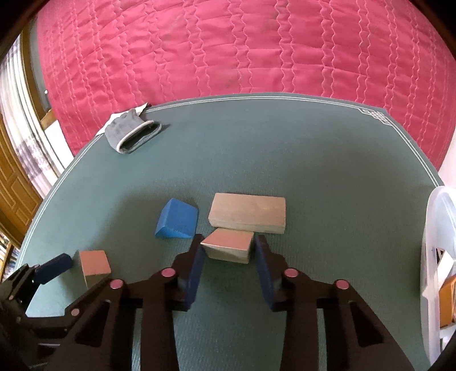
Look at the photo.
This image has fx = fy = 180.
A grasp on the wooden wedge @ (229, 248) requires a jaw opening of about 0.032 m.
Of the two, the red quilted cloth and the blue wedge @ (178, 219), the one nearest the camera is the blue wedge.
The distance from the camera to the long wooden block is 0.133 m.
